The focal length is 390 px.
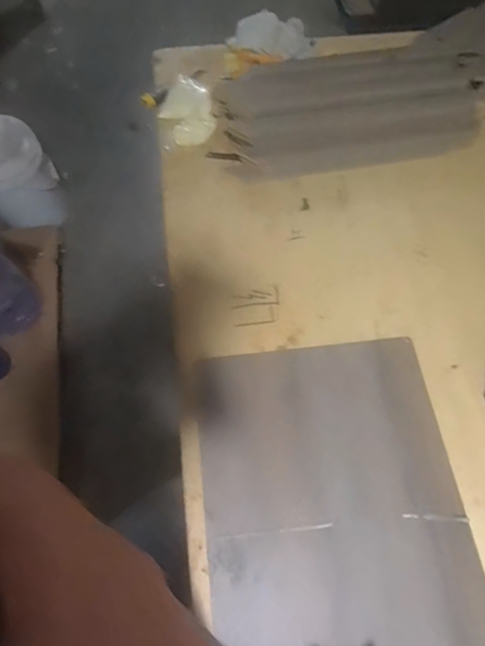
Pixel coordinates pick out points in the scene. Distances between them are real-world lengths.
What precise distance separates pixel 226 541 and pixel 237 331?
32.1 cm

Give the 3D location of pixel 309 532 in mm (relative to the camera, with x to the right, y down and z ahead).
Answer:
(94, 296, 555)

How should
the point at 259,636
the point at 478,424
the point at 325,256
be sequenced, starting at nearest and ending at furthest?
the point at 259,636, the point at 478,424, the point at 325,256

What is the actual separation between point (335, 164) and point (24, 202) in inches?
51.39

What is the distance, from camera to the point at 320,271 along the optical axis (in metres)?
0.734

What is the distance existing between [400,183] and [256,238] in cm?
31.7

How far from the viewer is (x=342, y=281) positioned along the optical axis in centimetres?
72.4

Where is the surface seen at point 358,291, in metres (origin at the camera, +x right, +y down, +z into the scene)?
(0.211, -0.057, 0.714)

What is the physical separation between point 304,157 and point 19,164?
1.162 meters

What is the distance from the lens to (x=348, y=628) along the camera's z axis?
1.680 feet

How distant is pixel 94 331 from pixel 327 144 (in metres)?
1.084

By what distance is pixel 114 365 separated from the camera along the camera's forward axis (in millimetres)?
1441

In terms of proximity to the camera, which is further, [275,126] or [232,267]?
[275,126]

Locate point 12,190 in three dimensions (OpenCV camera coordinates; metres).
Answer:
(-0.861, -0.497, 1.471)

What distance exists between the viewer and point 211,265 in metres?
0.707

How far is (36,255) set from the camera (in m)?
1.592

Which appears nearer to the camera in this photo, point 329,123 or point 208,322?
point 208,322

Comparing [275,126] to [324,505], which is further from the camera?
[275,126]

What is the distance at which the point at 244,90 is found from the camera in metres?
0.804

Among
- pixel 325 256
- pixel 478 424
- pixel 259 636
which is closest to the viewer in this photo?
pixel 259 636

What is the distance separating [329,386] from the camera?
24.44 inches

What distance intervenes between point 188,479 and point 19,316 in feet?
3.385

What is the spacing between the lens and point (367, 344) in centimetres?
67.8
